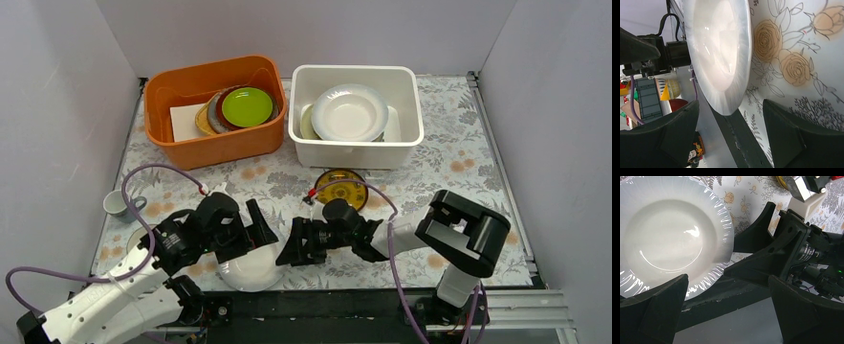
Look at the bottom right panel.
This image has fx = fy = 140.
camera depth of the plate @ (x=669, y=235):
0.209 meters
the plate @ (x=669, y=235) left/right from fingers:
0.091 meters to the left
